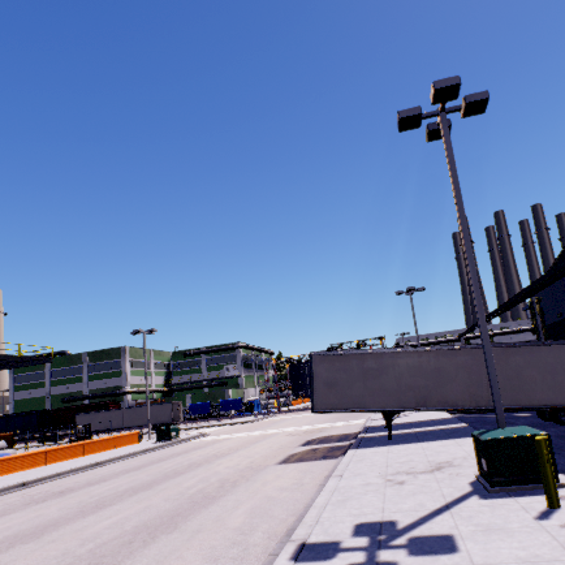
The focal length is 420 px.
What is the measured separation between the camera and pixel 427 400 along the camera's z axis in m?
17.4

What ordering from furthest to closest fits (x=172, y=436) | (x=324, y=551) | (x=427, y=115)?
(x=172, y=436)
(x=427, y=115)
(x=324, y=551)

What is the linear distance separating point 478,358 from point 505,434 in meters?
9.70

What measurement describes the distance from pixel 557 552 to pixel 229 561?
517 cm

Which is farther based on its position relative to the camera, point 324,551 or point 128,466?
point 128,466

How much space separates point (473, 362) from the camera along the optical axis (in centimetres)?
1728

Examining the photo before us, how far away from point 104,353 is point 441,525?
81172 millimetres

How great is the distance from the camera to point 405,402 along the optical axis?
17614 mm

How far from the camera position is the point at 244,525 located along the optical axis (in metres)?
8.94

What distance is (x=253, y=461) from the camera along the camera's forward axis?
1821 cm

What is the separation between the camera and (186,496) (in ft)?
41.9

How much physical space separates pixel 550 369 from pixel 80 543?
1754 centimetres

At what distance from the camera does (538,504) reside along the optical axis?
680cm

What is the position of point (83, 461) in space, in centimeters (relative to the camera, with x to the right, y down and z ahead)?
(-1211, 1121, 2565)

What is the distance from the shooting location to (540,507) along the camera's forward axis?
6.66 m

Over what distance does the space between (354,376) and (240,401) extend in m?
54.7

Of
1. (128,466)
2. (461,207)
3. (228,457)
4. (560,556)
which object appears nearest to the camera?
(560,556)

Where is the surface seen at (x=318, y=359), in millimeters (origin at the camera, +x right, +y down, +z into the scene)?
(1746, 3743, 19096)

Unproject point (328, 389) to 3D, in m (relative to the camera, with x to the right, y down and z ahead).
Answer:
(2.19, 5.05, 18.63)

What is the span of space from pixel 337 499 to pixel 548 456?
455 centimetres

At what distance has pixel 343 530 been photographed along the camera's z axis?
6.94m

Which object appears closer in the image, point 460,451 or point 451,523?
point 451,523

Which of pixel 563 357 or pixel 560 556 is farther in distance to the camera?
pixel 563 357
